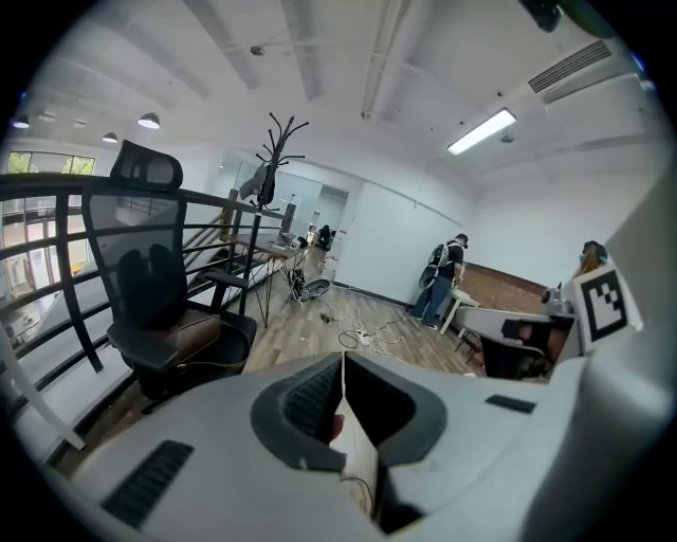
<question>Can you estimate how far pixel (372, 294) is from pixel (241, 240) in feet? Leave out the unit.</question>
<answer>8.6</answer>
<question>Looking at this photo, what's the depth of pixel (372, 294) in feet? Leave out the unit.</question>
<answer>10.5</answer>
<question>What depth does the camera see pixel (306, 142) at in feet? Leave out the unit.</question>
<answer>8.2</answer>
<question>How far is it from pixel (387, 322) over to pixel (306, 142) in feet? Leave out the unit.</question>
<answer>11.5</answer>
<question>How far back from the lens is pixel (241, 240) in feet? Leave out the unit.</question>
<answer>3.6</answer>
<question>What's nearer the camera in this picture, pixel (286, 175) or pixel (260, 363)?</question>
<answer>pixel (260, 363)</answer>
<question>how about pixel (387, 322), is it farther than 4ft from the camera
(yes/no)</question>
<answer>yes</answer>
